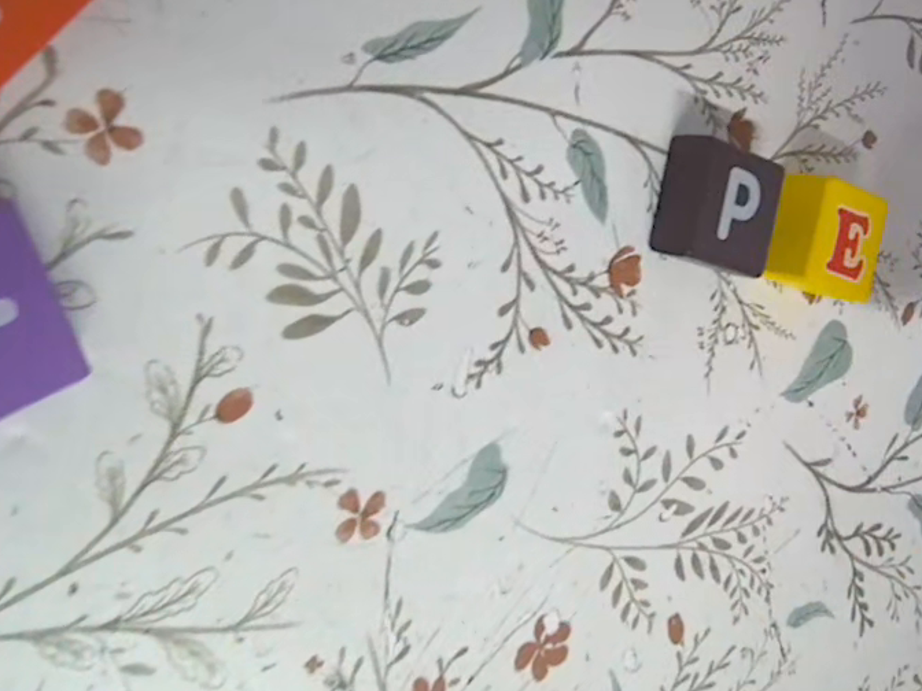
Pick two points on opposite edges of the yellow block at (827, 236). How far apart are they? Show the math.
True size ≈ 3.1 cm
Opposite edges: (816, 295), (839, 178)
Size in the image = √((839 - 816)² + (295 - 178)²) = 119 px
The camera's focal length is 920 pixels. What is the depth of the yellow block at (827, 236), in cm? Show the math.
Depth = focal length · true size / size in the image = 920 · 3.1 / 119 = 24.0 cm
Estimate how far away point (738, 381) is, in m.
0.273
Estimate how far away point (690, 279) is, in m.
0.255
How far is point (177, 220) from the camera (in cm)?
17.6
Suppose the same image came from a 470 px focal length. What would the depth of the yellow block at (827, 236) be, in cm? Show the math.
Depth = focal length · true size / size in the image = 470 · 3.1 / 119 = 12.2 cm
